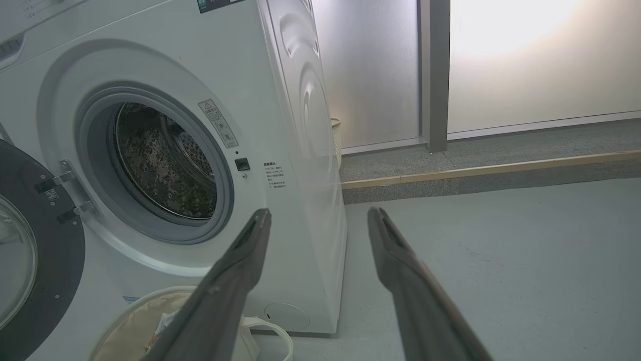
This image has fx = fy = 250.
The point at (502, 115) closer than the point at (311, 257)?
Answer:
Nope
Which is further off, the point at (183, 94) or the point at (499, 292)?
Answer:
point at (499, 292)
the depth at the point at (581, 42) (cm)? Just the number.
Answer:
105.4
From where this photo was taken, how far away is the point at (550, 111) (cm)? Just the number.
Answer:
120.5
